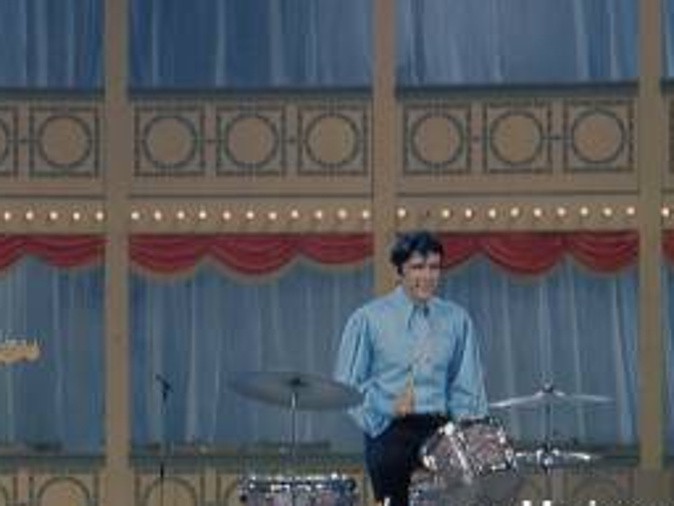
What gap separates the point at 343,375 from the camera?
36.6 ft

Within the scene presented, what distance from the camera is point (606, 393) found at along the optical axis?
19.6 meters

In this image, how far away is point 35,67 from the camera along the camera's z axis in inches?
789

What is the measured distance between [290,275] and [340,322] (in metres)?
0.52

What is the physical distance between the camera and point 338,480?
1086cm

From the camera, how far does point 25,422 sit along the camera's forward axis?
1983 centimetres

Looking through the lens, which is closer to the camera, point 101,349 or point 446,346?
point 446,346

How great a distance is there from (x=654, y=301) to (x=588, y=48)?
1957 mm

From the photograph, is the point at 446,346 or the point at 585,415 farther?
the point at 585,415

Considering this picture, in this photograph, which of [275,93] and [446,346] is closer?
[446,346]

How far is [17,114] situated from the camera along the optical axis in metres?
20.0

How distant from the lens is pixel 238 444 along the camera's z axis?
778 inches

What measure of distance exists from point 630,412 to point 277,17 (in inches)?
156

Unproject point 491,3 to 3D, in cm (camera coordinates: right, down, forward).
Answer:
(115, -186, 2009)

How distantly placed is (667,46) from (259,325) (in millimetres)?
3644

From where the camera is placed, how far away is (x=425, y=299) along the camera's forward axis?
1107 centimetres

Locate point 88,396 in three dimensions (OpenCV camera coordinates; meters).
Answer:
(-1.86, 1.07, 19.89)

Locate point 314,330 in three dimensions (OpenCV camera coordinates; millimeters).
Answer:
(-167, 580, 19947)

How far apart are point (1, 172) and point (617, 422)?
4918 mm

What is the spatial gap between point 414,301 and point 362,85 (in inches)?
358

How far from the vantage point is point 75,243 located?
1988 cm
